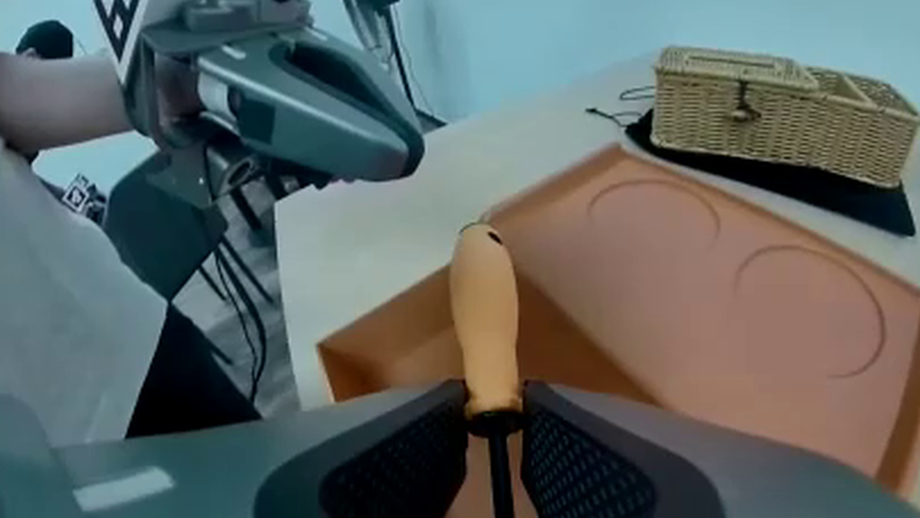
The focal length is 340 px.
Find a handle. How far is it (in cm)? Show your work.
Location: (482, 271)
Edges: (456, 322), (516, 314)
Size in pixels = √((516 - 456)² + (322 - 314)²) = 61 px
Real size ≈ 2.3 cm
Distance = focal length · real size / size in pixels = 340 · 2.3 / 61 = 12.8 cm
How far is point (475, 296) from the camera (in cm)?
12.9
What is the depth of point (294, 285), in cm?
31.5
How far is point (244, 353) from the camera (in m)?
1.128
